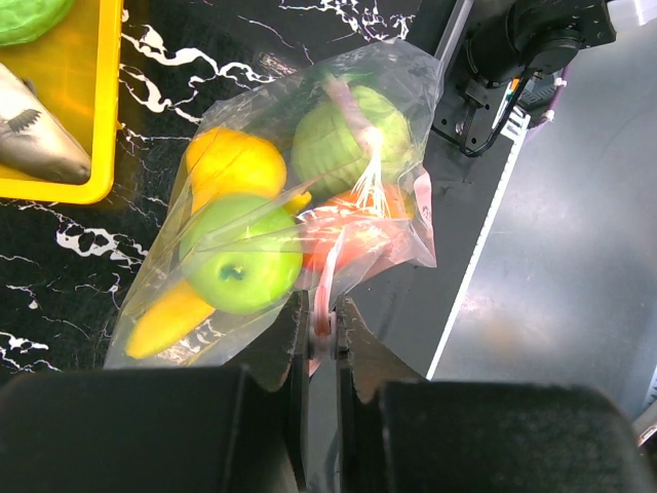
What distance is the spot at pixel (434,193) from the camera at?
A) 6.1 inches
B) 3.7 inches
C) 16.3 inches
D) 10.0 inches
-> C
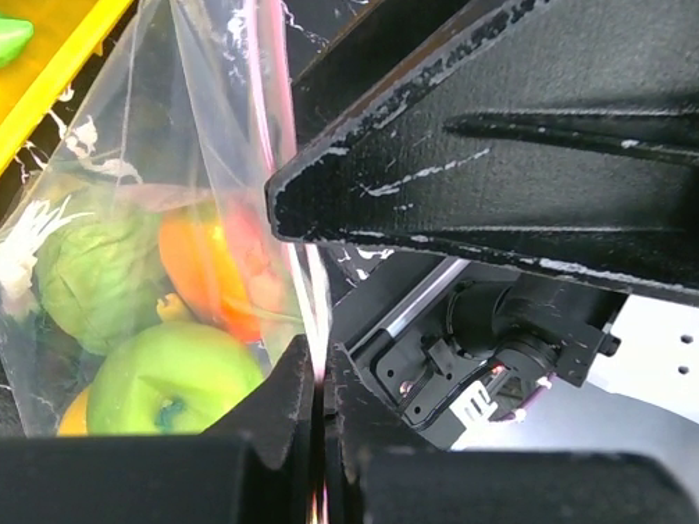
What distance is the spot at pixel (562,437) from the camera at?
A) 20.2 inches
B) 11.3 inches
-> A
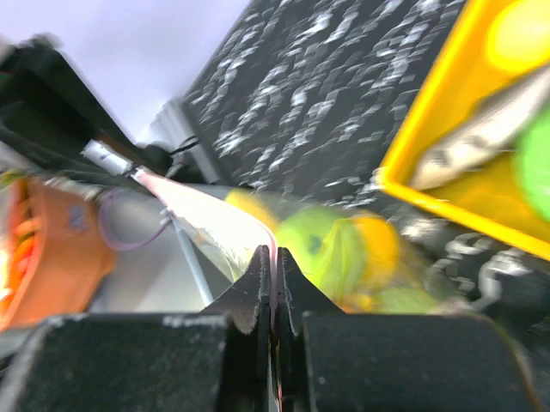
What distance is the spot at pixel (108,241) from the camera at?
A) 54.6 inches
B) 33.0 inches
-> B
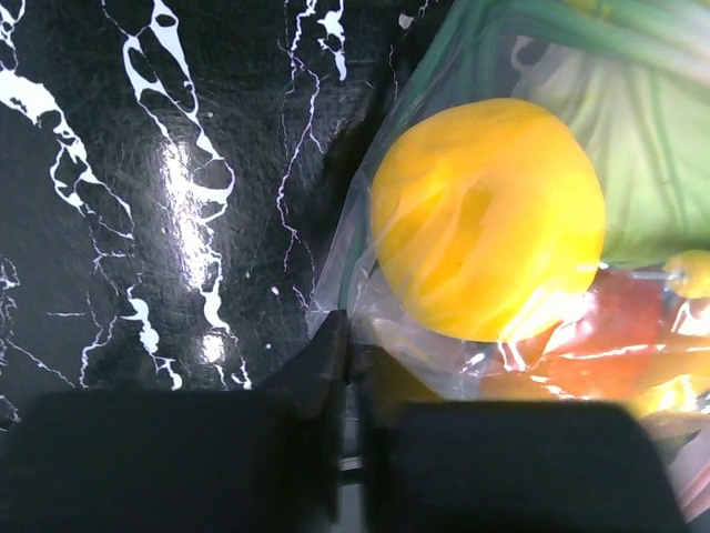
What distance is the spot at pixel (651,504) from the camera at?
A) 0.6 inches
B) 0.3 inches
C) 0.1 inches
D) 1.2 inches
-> D
